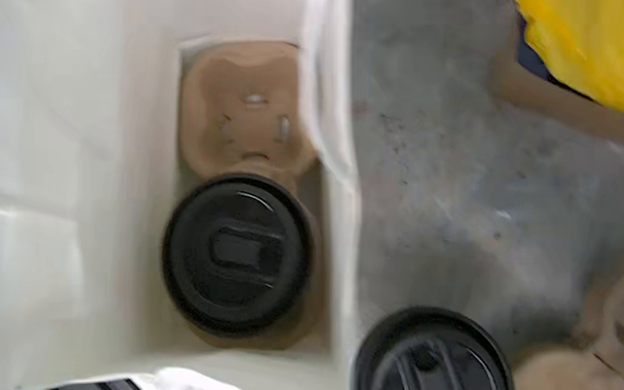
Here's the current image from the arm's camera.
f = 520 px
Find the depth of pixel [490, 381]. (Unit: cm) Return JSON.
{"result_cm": 29.5}
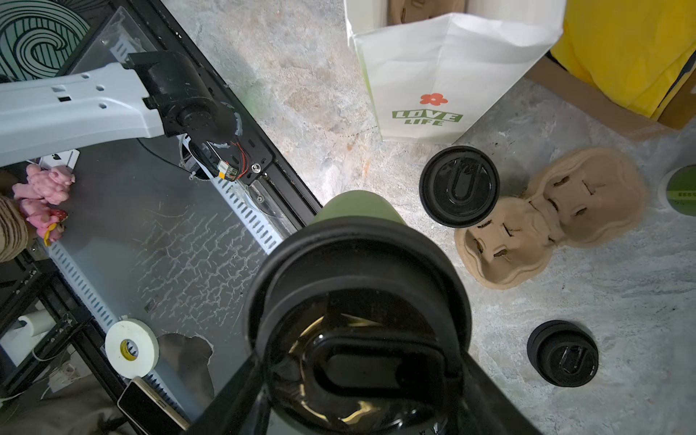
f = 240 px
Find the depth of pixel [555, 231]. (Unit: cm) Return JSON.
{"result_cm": 31.3}
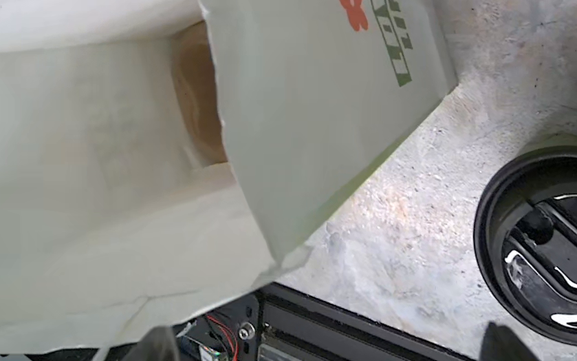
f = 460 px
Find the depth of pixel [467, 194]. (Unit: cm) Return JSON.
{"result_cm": 34.2}
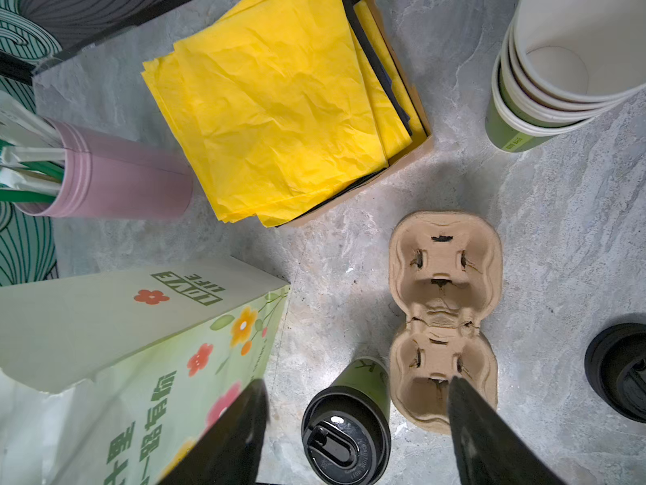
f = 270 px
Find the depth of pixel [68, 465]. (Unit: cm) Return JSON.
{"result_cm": 16.7}
